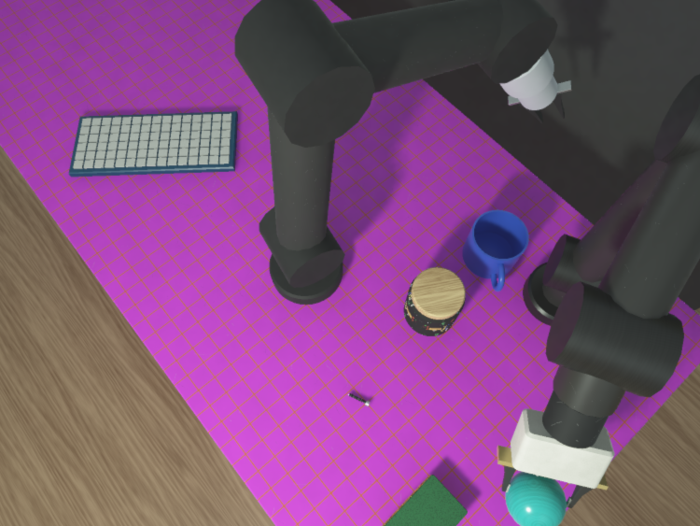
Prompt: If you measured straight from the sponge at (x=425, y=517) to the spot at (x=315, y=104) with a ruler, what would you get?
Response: 22.2 in.

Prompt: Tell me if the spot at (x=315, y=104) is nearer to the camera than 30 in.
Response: Yes.

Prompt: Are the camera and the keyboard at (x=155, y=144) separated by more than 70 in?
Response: No.

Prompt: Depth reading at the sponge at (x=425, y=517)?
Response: 27.6 in.

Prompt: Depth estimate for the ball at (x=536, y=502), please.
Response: 22.2 in.

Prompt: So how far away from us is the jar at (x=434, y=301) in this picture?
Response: 29.6 in.

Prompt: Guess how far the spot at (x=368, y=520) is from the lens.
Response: 28.6 in.

